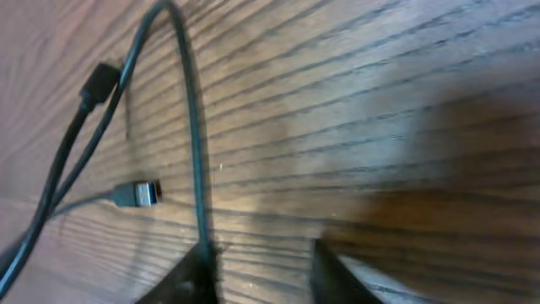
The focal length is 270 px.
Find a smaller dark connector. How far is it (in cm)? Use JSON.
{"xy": [136, 193], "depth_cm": 15.4}
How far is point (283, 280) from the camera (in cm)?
11.5
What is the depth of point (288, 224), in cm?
11.0
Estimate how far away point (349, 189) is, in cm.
9.5
